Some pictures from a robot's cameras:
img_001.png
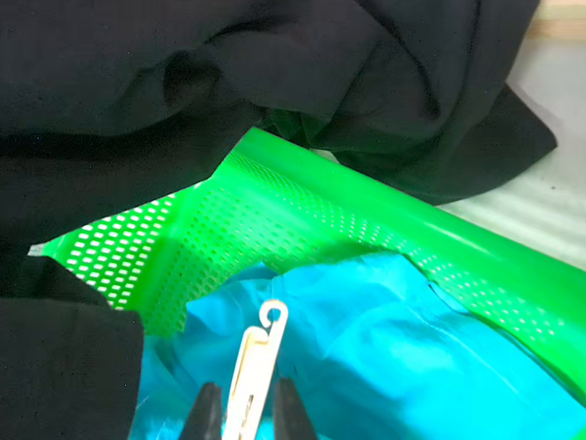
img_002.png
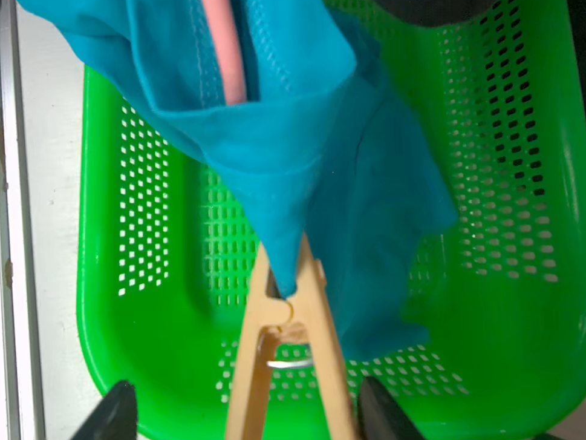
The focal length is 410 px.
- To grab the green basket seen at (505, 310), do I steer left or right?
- right
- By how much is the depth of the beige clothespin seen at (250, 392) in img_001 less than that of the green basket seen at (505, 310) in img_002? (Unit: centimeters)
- 14.9 cm
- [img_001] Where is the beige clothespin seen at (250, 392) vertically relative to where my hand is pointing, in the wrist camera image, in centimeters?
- 0.2 cm up
